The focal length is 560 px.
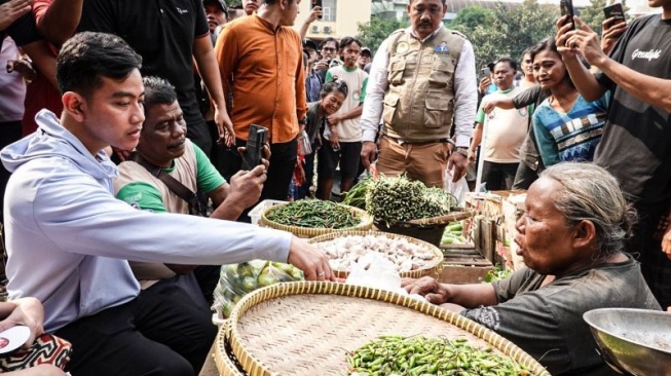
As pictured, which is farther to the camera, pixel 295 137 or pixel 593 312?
pixel 295 137

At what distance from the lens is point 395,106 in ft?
15.6

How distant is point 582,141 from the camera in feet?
13.3

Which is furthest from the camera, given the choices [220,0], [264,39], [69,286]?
[220,0]

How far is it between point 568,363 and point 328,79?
6.82 m

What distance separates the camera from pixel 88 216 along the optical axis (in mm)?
1793

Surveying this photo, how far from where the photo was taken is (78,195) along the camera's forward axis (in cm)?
180

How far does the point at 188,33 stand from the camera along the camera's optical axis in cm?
361

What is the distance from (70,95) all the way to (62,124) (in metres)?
0.14

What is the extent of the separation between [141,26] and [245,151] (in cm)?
106

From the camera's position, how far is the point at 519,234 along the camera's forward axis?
6.95ft

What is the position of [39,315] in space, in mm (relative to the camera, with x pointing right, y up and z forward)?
(-951, -411, 1785)

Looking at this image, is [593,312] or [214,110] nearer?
[593,312]

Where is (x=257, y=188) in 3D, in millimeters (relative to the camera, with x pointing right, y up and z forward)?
(-394, -3, 2803)

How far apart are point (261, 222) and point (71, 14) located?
159 cm

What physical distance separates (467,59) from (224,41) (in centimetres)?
201

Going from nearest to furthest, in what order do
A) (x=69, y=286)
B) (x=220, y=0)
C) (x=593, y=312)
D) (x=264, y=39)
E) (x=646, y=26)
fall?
(x=593, y=312) < (x=69, y=286) < (x=646, y=26) < (x=264, y=39) < (x=220, y=0)

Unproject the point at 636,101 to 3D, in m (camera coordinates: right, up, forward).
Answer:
(1.66, 0.48, 3.06)

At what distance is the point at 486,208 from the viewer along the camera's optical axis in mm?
4227

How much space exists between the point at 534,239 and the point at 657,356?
715 millimetres

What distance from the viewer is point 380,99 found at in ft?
16.5

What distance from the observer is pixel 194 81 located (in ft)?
13.5

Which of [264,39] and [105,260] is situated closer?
[105,260]
